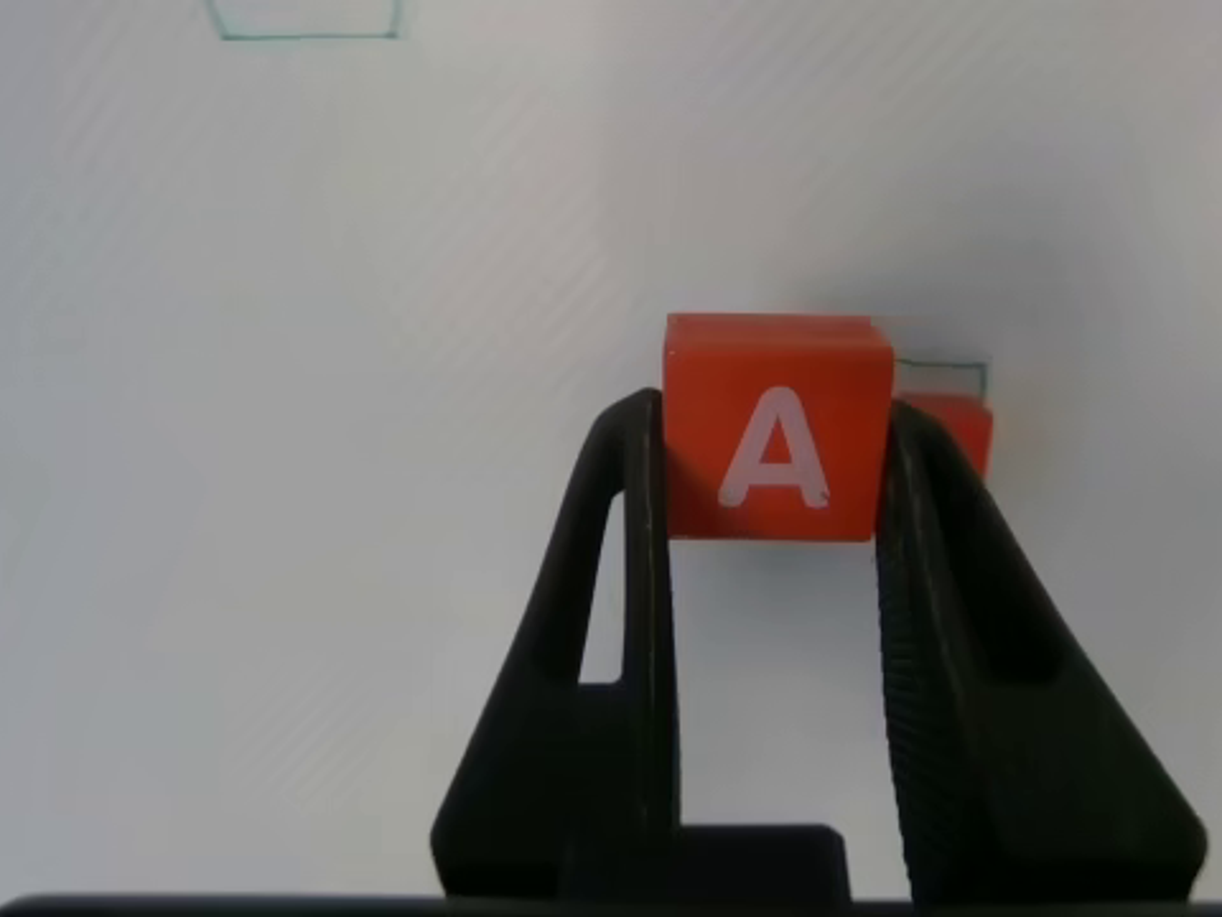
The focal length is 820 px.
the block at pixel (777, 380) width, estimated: 3 cm
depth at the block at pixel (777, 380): 11 cm
